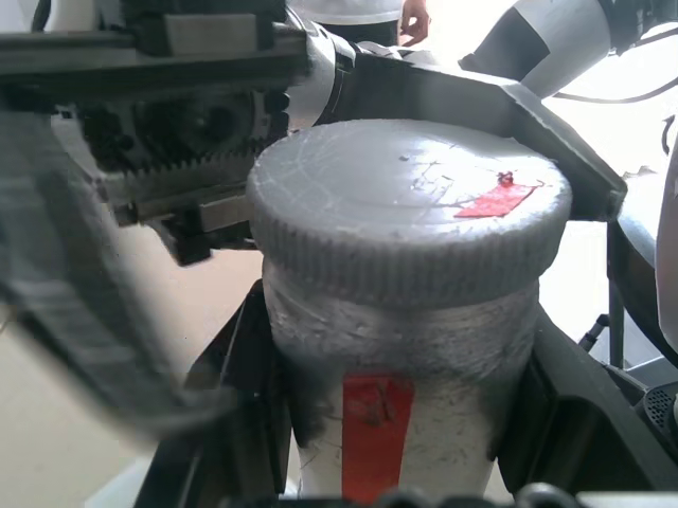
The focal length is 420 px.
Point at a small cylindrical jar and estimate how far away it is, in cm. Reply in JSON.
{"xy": [387, 364], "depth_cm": 5.7}
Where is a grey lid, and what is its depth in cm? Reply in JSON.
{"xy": [358, 200], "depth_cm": 5.7}
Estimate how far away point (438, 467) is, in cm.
6.8
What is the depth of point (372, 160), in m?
0.07
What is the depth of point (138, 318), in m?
0.07
